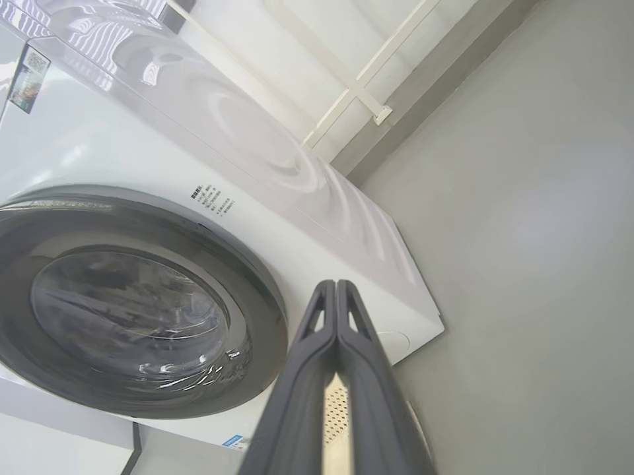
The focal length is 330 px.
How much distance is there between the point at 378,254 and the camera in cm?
62.2

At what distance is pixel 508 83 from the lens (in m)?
0.92

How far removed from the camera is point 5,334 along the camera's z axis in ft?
1.65

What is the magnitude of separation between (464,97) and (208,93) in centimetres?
86.1

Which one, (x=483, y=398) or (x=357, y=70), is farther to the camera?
(x=357, y=70)

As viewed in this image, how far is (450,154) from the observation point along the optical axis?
960 millimetres

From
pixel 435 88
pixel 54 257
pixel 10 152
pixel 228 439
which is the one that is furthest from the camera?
pixel 435 88

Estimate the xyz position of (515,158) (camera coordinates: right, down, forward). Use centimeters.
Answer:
(45.3, -18.1, 74.3)

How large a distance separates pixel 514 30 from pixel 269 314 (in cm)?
120.5

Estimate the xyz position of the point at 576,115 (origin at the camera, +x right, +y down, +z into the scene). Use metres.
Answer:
(0.540, -0.257, 0.670)

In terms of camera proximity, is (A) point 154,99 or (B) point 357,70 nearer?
(A) point 154,99

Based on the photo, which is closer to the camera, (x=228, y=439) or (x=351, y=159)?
(x=228, y=439)

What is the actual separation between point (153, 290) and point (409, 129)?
1.04 metres

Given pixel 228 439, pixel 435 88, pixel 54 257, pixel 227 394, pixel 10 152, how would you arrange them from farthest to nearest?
pixel 435 88 → pixel 228 439 → pixel 227 394 → pixel 54 257 → pixel 10 152

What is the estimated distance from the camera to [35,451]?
158.3 cm

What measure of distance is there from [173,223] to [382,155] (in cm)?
101.0

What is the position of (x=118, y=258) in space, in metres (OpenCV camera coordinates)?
(-0.290, 0.032, 0.479)

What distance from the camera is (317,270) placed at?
0.49 m

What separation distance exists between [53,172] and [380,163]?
3.530 ft

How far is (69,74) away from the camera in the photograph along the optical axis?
1.166 ft

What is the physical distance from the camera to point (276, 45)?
48.28 inches

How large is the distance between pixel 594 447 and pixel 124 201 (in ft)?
2.09

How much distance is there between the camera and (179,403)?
0.63 meters
